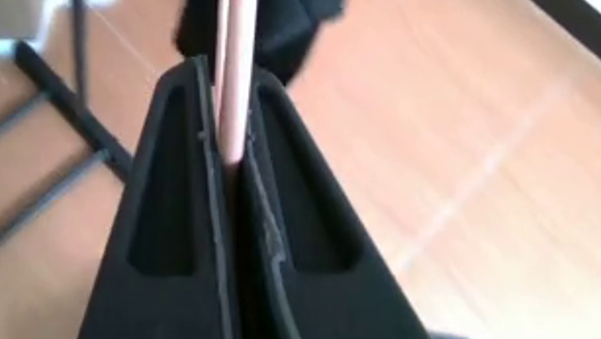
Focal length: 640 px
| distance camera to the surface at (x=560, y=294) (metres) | 1.36 |
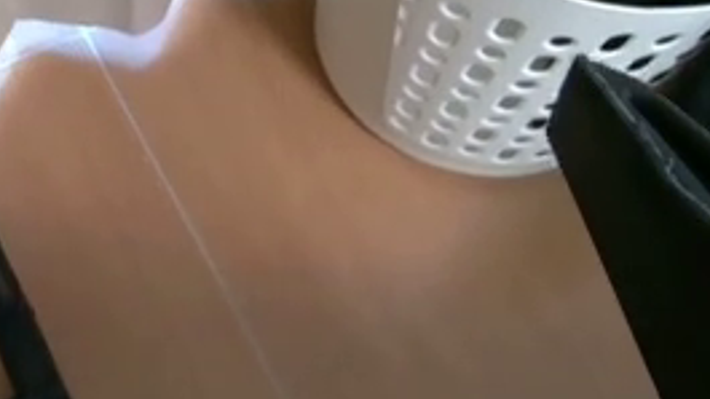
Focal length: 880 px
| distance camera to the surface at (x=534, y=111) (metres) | 0.70 |
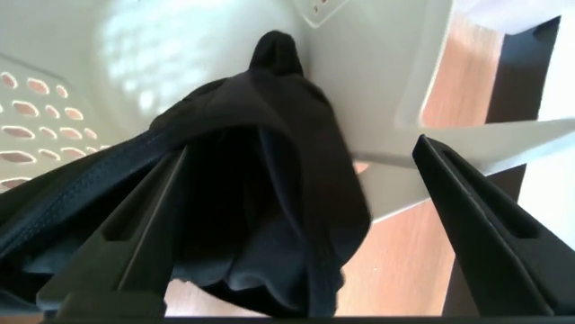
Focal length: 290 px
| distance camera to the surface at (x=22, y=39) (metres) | 0.30 |
